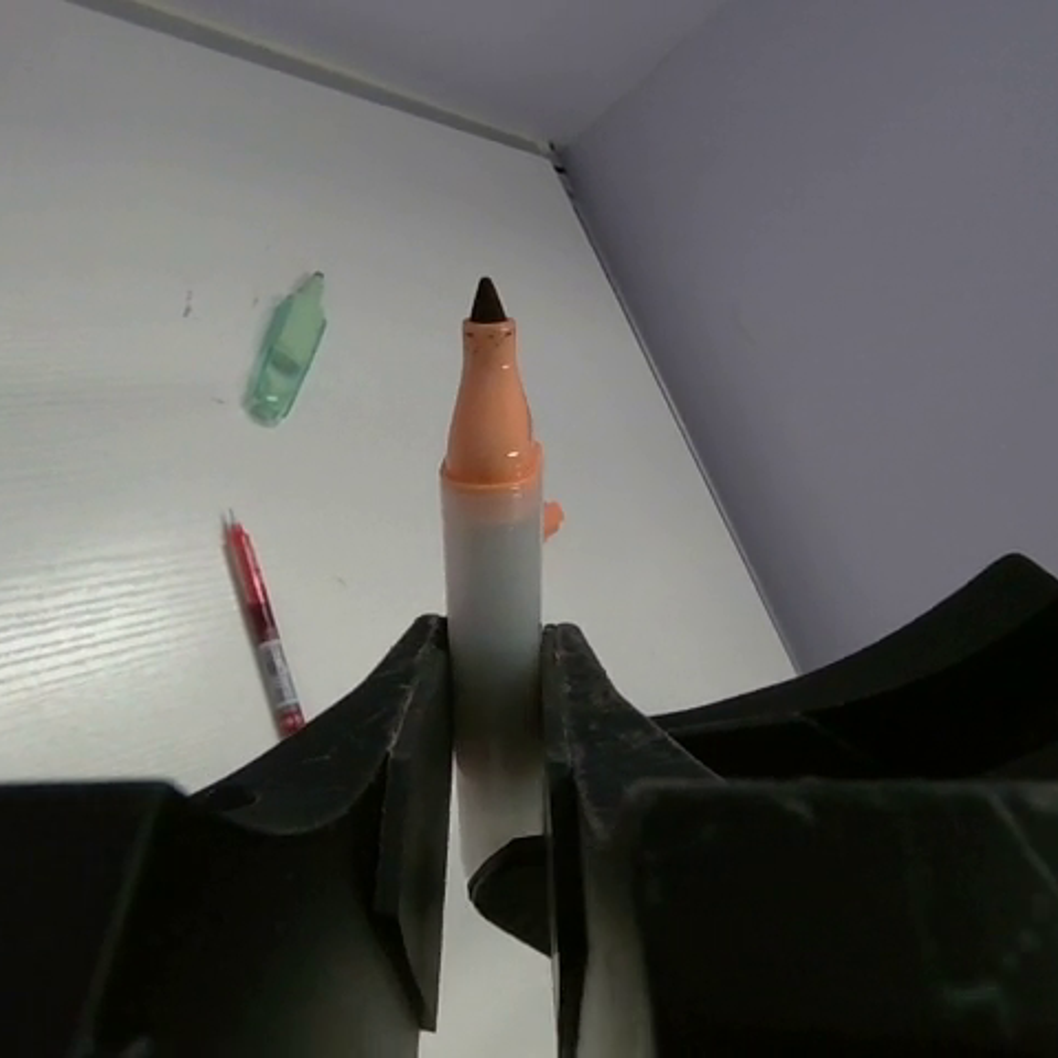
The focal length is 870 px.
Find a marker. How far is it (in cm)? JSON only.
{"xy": [490, 479], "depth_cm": 11.4}
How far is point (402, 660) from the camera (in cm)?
12.0
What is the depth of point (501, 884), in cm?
13.7
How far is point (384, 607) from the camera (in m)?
0.45
